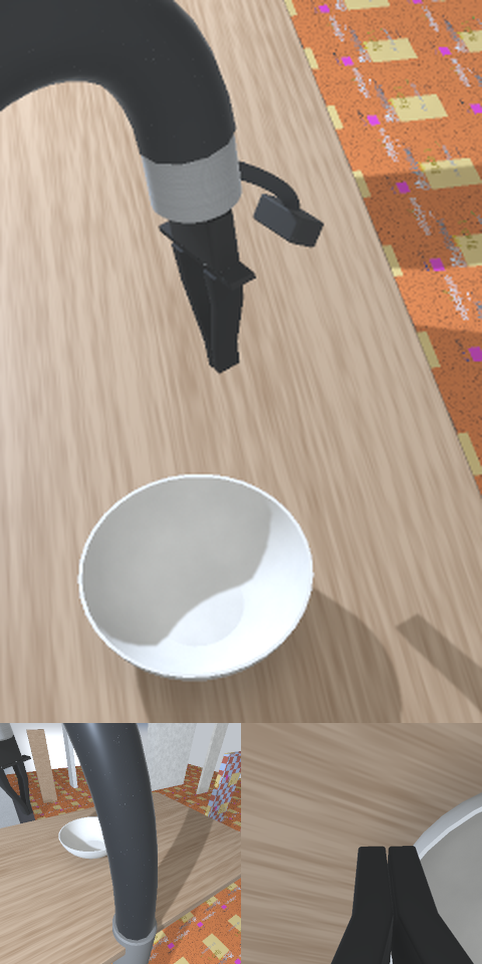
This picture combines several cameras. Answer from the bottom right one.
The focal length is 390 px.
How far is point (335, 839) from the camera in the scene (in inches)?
11.04

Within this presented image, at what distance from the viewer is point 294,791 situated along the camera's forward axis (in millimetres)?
255

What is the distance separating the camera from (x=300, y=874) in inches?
11.53

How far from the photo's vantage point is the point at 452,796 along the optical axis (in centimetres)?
27.6

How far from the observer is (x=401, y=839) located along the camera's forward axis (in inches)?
11.42

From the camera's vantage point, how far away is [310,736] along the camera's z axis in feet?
0.776
